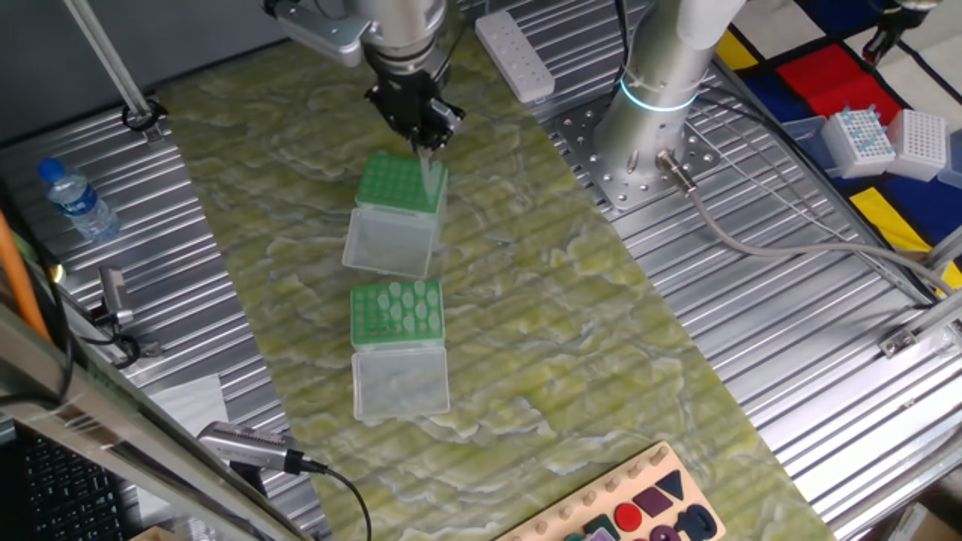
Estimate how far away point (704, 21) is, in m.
0.912
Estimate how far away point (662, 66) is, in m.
1.003
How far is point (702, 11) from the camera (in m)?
0.891
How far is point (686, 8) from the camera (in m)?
0.890
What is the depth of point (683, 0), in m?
0.886
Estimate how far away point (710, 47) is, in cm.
98.1
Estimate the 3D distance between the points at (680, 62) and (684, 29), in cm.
6.7
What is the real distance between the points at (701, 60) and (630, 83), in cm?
11.3
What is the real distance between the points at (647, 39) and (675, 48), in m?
0.047
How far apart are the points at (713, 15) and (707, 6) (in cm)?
2.8
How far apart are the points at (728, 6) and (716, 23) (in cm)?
2.6
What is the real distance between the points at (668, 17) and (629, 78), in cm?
14.4
